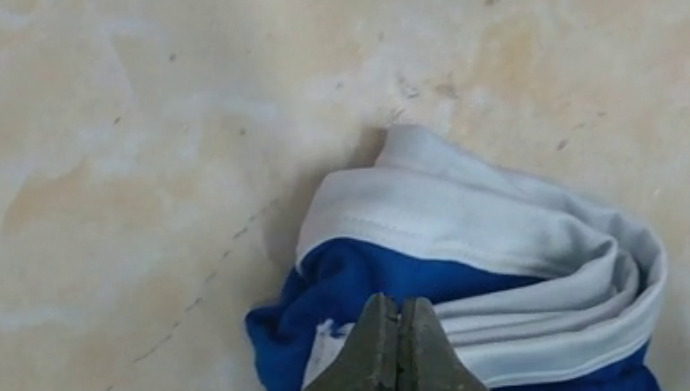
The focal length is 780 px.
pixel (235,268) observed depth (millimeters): 183
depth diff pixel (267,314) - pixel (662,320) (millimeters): -40
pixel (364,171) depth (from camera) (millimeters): 177
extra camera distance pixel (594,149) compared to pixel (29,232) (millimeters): 40
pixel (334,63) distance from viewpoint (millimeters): 187
